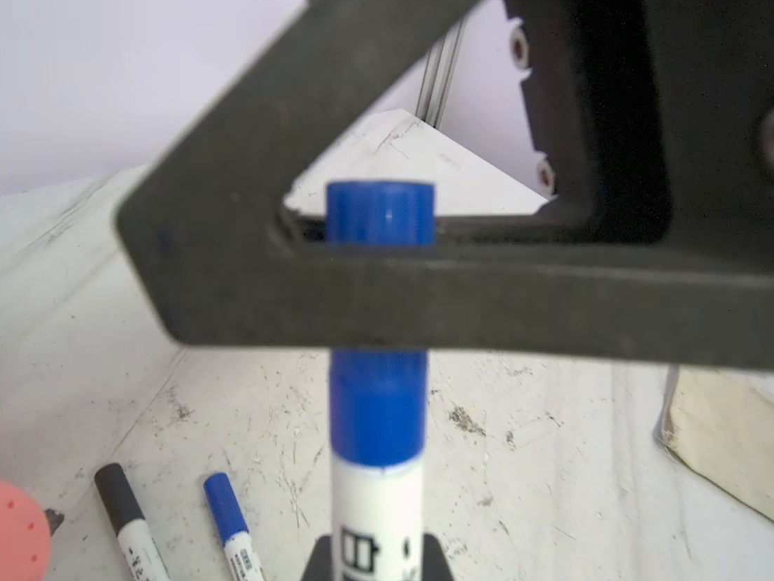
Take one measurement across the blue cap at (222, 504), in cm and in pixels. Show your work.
Real size ≈ 3.2 cm
Edges: (212, 475), (234, 534)
Size in the image = √((234 − 212)² + (534 − 475)²) = 63 px
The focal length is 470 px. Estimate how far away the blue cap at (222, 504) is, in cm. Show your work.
Distance = focal length × real size / size in the image = 470 × 3.2 / 63 = 23.9 cm
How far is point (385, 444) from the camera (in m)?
0.064
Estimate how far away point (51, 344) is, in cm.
30.5
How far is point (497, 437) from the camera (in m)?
0.326
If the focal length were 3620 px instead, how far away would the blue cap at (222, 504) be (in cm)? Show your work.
Distance = focal length × real size / size in the image = 3620 × 3.2 / 63 = 183.9 cm
